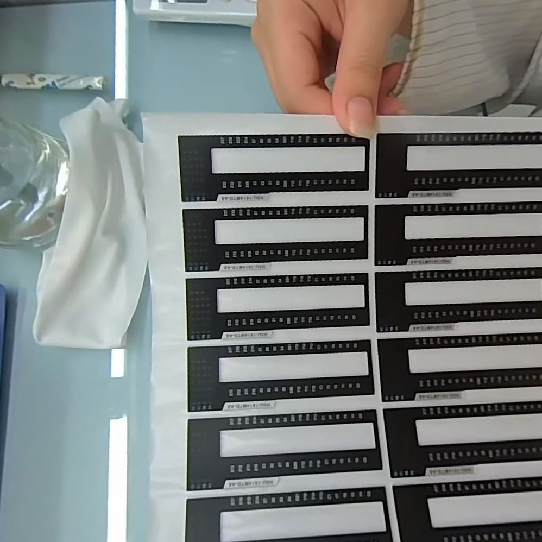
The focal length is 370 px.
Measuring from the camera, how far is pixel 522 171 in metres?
0.177

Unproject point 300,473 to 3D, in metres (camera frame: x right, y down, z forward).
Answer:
(0.013, 0.090, 0.163)

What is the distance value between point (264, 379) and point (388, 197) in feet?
0.342

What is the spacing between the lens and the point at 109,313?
0.243 m

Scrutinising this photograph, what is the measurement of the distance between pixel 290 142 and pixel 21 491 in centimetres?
48.5

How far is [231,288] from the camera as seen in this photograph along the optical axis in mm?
175

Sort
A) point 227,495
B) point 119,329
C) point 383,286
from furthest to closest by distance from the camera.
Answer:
1. point 119,329
2. point 383,286
3. point 227,495

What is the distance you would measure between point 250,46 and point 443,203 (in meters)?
0.221

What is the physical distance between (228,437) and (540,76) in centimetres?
33.5

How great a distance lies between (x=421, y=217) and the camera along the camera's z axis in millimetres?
177

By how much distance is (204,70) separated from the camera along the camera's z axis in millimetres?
316

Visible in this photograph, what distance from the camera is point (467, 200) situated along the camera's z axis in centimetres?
17.8

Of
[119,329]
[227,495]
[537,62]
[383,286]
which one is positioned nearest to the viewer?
[227,495]

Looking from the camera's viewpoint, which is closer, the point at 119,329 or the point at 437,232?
the point at 437,232

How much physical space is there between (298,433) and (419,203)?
0.122m

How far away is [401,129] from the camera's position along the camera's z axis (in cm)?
17.0

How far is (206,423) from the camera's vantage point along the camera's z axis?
16.8 centimetres

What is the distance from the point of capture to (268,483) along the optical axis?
0.530 ft

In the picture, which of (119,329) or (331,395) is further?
(119,329)

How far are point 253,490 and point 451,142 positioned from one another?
18.2 centimetres

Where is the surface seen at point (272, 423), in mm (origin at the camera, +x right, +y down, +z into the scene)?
(1, 70, 169)

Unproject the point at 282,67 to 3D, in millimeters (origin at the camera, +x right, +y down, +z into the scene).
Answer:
(5, -92, 165)
